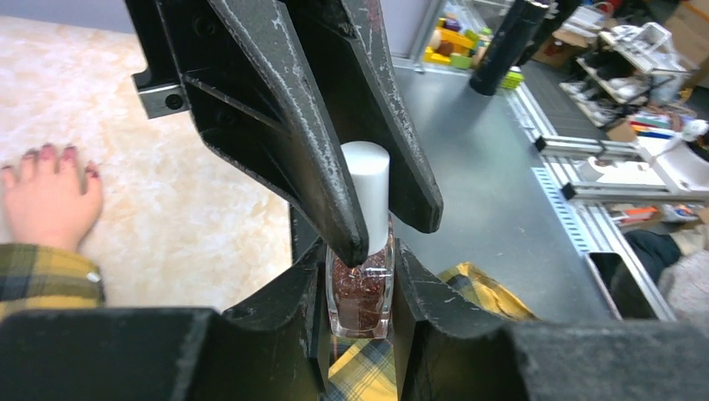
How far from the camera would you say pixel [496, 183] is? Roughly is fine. 0.66m.
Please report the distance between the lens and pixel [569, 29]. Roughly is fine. 2.66m.
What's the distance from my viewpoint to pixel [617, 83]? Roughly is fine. 2.57m.
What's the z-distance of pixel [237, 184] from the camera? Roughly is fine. 0.51m.
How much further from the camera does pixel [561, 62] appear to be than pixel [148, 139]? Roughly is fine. 2.45m.
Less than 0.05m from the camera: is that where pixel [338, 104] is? No.
